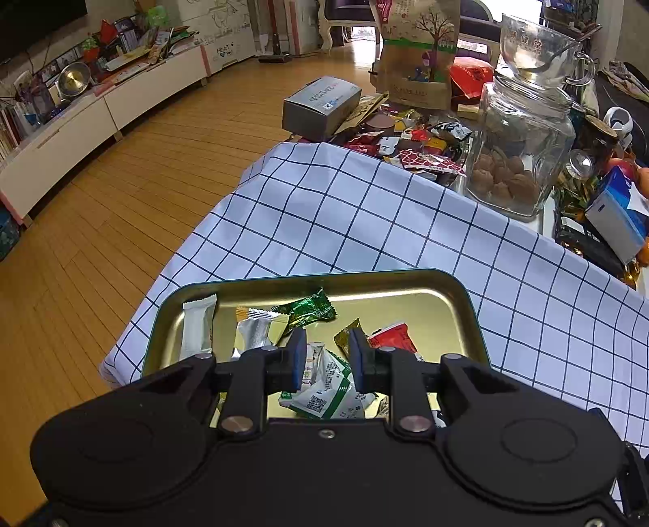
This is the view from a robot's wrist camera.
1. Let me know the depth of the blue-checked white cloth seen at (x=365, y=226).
0.315 meters
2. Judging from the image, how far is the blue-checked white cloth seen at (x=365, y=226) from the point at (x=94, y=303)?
0.791 meters
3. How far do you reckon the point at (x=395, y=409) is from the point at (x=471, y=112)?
0.535 meters
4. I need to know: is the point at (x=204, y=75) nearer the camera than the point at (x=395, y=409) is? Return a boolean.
false
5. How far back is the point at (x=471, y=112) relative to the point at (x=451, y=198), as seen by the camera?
0.135 meters
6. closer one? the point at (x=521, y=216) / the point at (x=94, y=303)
the point at (x=521, y=216)
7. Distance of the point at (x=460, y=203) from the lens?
0.302 meters
